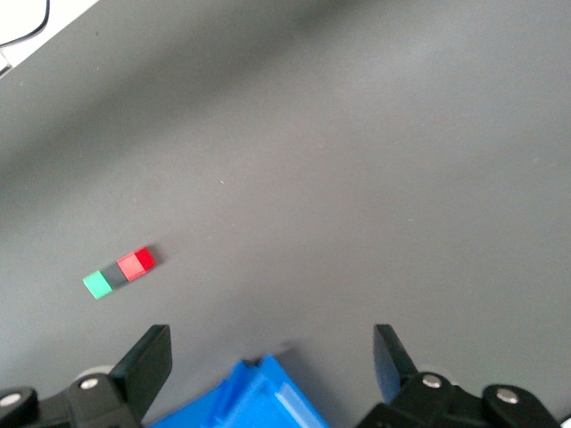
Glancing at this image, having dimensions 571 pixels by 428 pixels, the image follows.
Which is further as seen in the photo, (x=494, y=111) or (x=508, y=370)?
(x=508, y=370)

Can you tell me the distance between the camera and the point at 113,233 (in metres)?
0.564

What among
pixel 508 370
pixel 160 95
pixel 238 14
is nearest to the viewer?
pixel 238 14

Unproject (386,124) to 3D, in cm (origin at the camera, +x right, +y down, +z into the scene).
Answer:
(14.2, -13.1, 49.4)

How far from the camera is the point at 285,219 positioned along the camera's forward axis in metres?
0.535

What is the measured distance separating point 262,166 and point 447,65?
11.52 inches

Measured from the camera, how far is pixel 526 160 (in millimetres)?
489

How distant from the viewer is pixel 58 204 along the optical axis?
559 millimetres

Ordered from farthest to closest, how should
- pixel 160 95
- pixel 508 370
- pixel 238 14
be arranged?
pixel 508 370 > pixel 160 95 > pixel 238 14

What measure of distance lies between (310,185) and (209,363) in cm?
35.6

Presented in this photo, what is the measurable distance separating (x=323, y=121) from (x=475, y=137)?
21.8 cm

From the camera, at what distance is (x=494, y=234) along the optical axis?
515 millimetres

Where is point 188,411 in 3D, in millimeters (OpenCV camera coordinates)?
(-167, 331, 578)

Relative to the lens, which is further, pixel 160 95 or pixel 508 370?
pixel 508 370

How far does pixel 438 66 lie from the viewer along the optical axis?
18.55 inches

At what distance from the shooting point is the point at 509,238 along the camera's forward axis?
51.3 centimetres

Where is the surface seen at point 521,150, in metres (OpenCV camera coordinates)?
(0.332, -0.093, 0.486)

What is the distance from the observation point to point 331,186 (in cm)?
51.8

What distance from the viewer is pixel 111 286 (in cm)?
57.9

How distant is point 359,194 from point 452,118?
0.169 metres

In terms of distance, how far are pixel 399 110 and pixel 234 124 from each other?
0.239 m

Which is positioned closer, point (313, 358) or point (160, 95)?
point (160, 95)

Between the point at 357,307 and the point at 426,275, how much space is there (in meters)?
0.119
